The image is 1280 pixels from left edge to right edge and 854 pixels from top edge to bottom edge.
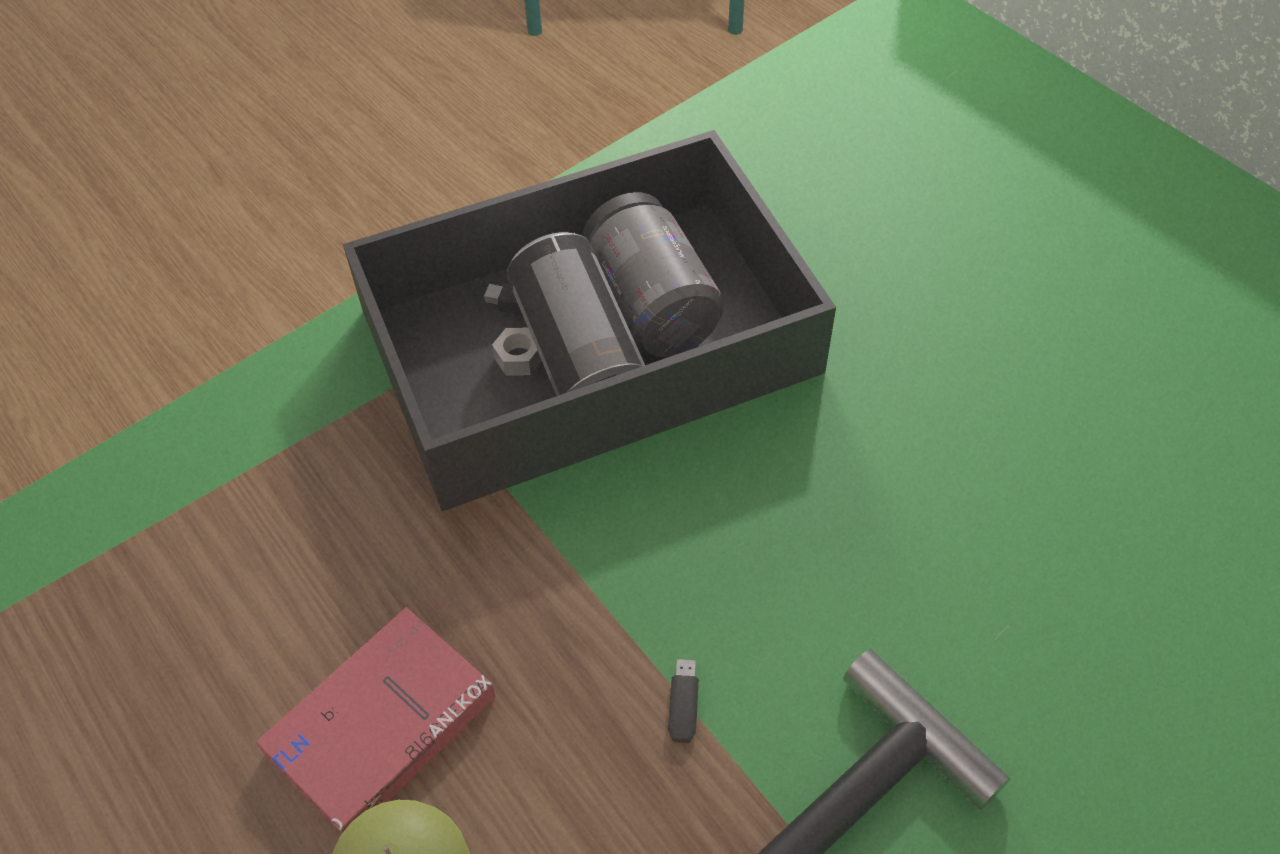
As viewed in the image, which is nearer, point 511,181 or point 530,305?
point 530,305

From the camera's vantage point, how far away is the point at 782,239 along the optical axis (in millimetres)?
918

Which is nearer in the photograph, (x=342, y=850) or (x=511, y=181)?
(x=342, y=850)

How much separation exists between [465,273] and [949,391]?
0.381 metres

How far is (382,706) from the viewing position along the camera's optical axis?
2.527 feet

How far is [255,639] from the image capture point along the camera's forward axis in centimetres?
82.2

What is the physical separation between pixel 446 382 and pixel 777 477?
0.255 meters

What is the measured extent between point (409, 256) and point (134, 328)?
3.958 ft

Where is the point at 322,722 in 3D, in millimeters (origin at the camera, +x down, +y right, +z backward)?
(179, -193, -765)

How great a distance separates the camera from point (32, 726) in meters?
0.790

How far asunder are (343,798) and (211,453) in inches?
11.59

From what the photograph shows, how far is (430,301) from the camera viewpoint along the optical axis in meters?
0.984

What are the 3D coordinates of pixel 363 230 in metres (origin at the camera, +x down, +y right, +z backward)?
(-0.327, -0.460, -2.099)

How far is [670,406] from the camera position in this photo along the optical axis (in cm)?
89.1

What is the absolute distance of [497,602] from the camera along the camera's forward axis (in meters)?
0.834

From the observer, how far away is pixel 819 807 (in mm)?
727

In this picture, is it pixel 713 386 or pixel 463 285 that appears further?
pixel 463 285
